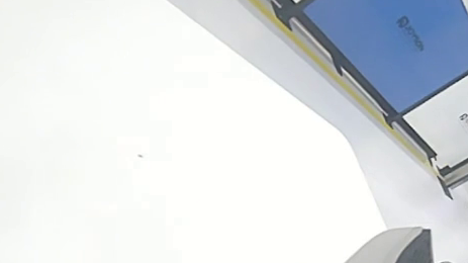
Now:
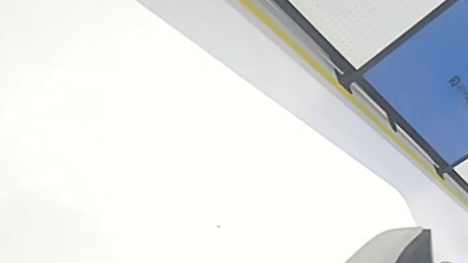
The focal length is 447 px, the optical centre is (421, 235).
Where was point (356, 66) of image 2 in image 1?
out of view
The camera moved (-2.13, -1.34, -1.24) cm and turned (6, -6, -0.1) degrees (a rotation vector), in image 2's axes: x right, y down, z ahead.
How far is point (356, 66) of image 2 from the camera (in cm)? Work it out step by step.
Same point in image 1: out of view, so can't triangulate
Estimated depth ≈ 200.9 cm
